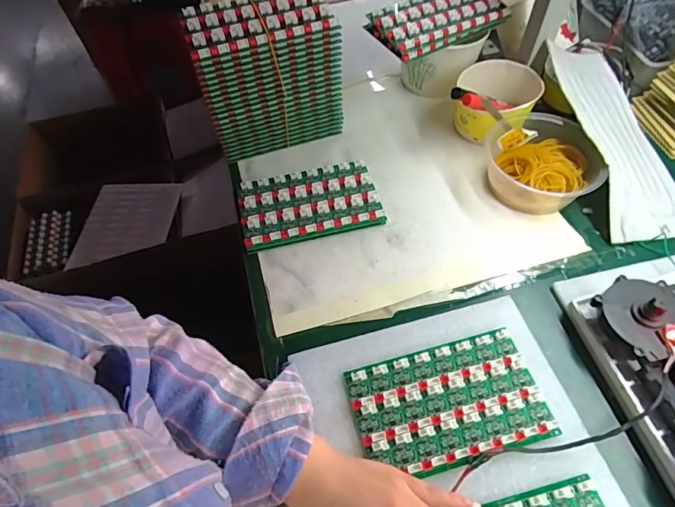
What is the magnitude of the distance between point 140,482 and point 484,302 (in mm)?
366

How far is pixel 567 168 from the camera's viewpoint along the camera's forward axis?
1.804ft

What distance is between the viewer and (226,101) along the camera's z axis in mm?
551

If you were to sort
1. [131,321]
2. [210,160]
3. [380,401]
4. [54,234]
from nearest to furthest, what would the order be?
1. [131,321]
2. [380,401]
3. [54,234]
4. [210,160]

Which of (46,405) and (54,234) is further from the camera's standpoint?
(54,234)

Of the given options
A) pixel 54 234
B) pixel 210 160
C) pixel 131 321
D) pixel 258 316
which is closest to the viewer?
pixel 131 321

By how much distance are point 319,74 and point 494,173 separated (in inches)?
10.18

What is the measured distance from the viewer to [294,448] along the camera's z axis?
0.339 meters

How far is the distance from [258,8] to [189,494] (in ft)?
1.706

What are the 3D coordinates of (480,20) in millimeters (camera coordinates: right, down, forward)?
(200, -325, 604)

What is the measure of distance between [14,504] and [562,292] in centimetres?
49.2

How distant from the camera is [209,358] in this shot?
38.0 cm

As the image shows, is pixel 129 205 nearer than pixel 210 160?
Yes

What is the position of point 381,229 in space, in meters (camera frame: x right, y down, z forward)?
(0.055, -0.030, 0.538)

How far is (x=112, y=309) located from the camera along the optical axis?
349 mm

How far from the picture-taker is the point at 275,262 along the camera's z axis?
1.687 feet

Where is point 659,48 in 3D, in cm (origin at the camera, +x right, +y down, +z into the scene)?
(46.2, -29.4, 62.2)

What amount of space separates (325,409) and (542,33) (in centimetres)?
54.6

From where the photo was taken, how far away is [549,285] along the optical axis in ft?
1.619

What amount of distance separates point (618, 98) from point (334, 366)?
539 mm

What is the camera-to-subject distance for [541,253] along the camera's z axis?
51.1cm

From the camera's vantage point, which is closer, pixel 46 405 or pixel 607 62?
pixel 46 405

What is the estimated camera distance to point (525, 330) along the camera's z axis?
44.9cm
